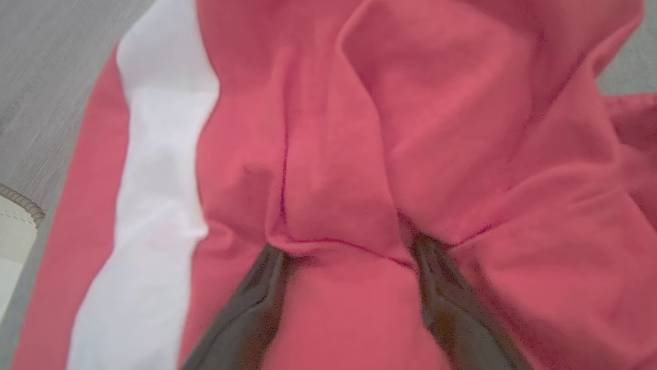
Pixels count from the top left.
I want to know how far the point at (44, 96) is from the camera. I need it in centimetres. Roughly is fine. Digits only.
62
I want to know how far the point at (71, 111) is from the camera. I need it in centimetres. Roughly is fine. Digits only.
60
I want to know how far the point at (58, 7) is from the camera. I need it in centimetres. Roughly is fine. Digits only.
70
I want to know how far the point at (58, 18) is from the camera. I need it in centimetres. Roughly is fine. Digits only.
69
